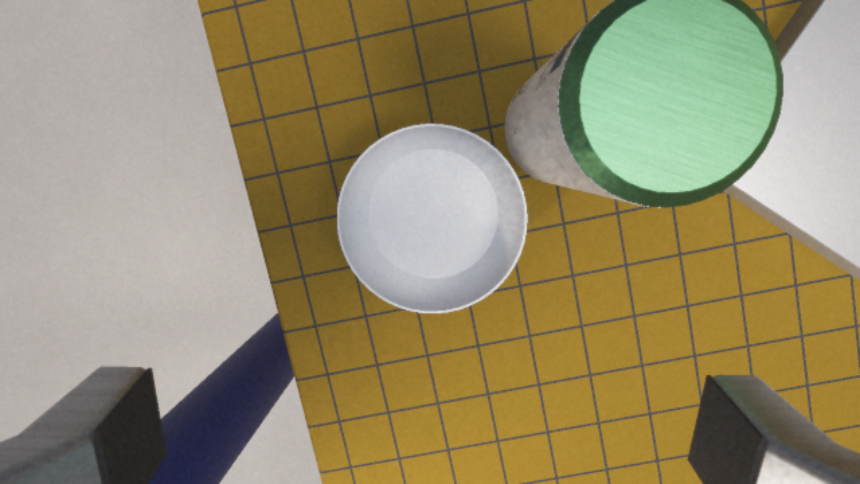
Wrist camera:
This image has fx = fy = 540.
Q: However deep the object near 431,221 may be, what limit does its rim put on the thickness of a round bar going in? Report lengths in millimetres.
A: 80 millimeters
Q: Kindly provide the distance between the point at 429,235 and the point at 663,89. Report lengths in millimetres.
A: 148 millimeters
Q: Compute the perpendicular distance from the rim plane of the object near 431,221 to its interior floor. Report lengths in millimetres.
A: 26 millimeters
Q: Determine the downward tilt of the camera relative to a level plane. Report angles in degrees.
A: 81 deg
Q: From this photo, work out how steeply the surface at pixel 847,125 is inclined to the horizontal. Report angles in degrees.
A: 0 deg
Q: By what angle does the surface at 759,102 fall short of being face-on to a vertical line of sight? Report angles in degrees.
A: 0 deg
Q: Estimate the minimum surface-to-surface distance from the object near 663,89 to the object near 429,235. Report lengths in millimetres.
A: 5 millimeters
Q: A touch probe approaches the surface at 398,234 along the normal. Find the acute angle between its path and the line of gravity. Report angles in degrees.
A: 0 deg
